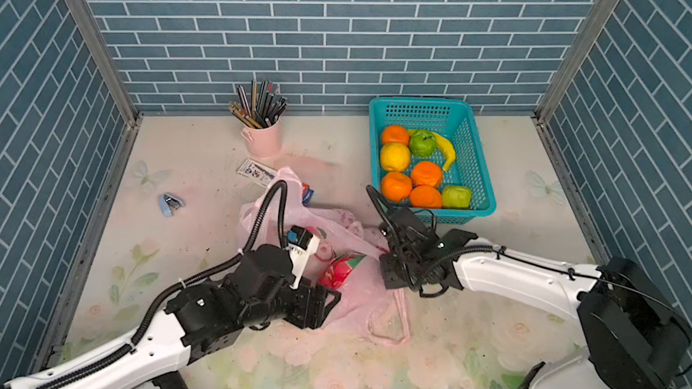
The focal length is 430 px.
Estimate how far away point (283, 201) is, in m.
0.677
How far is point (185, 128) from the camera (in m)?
1.219
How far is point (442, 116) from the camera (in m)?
1.148
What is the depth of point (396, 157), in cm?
105.8
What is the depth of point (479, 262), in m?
0.587
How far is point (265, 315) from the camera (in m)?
0.628
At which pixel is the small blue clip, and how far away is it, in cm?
(168, 202), 102.3 cm
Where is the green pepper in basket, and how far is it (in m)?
(423, 141), 1.097 m
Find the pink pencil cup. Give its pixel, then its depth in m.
(262, 143), 1.081 m
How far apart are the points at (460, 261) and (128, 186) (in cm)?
82.8
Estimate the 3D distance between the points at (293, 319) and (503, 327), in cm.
45.9
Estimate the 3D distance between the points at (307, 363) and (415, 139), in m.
0.583
